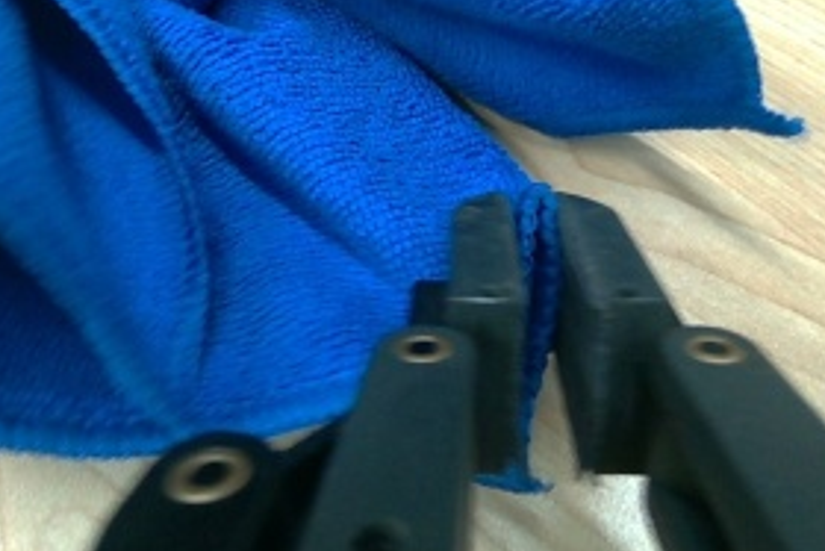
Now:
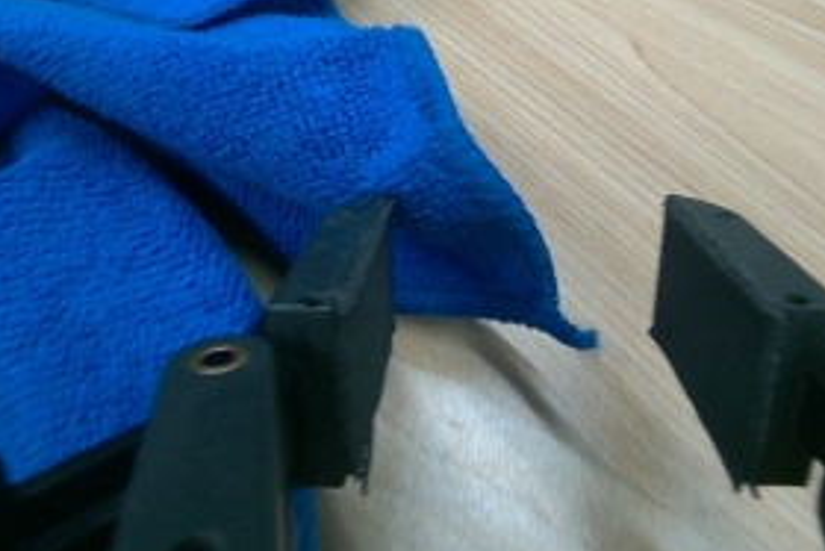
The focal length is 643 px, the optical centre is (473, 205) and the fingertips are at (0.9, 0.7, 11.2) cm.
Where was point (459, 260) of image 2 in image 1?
[654, 75]
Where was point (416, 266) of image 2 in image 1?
[610, 88]
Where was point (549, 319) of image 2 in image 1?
[752, 115]
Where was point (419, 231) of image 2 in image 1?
[631, 42]
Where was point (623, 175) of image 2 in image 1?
[768, 10]
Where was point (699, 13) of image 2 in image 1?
out of view
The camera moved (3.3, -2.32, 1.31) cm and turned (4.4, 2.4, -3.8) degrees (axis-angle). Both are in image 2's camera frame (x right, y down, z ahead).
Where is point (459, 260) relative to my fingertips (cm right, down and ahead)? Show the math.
In image 1: (654, 75)
Lens distortion: small
Corrected for the turn = (654, 75) rotated by (-4.4, -2.4, 3.8) degrees = (630, 138)
Disparity in x = 630 - 459 = 171 px
Pixels from centre = 630 - 473 = 157 px
Depth = (focal length × move right - pixels from centre × move ahead) / disparity = (643 × 3.3 - 157 × 1.31) / 171 = (2121.9 - 205.67) / 171 = 1916.23 / 171 = 11.2 cm
Right of the camera = (x - centre x) × depth / focal length = (459 - 473) × 11.2 / 643 = -0.2 cm
Down from the camera = (y - centre y) × depth / focal length = (260 - 205) × 11.2 / 643 = 1.0 cm
From the fingertips = (right, down, depth) - fingertips = (-0.2, 1.0, 11.2) - (0.9, 0.7, 11.2) = (-1.1, 0.3, 0.0) cm
Between the fingers? yes
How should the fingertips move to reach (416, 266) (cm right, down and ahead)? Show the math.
In image 1: (610, 88)
Lens distortion: small
Corrected for the turn = (610, 88) rotated by (-4.4, -2.4, 3.8) degrees = (586, 147)
Disparity in x = 586 - 416 = 170 px
Pixels from centre = 586 - 473 = 113 px
Depth = (focal length × move right - pixels from centre × move ahead) / disparity = (643 × 3.3 - 113 × 1.31) / 170 = (2121.9 - 148.03) / 170 = 1973.87 / 170 = 11.6 cm
Right of the camera = (x - centre x) × depth / focal length = (416 - 473) × 11.6 / 643 = -1.0 cm
Down from the camera = (y - centre y) × depth / focal length = (266 - 205) × 11.6 / 643 = 1.1 cm
From the fingertips = (right, down, depth) - fingertips = (-1.0, 1.1, 11.6) - (0.9, 0.7, 11.2) = (-1.9, 0.4, 0.4) cm
Between the fingers? yes
